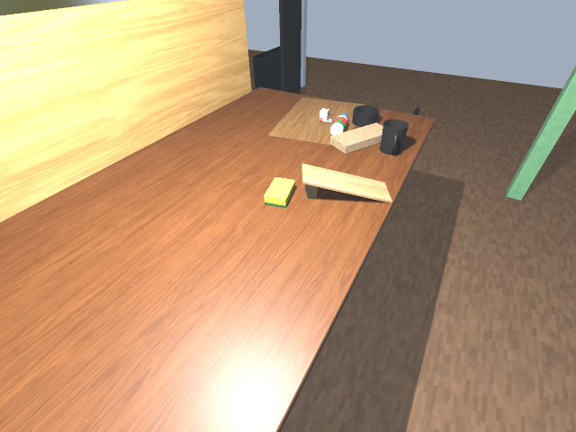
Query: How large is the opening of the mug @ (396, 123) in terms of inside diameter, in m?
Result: 0.074 m
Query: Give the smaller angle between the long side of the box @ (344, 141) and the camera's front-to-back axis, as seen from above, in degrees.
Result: 61°
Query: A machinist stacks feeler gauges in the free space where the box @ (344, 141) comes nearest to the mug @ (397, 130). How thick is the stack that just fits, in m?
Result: 0.018 m
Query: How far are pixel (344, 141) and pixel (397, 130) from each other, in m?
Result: 0.167 m
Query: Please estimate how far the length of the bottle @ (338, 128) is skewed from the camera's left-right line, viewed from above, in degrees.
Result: 70°
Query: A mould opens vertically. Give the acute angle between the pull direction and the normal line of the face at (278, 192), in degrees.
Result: 0°
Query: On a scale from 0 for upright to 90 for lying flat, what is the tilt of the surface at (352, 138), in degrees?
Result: 89°
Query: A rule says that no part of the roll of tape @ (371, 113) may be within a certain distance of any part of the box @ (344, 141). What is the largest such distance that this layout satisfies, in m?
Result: 0.028 m
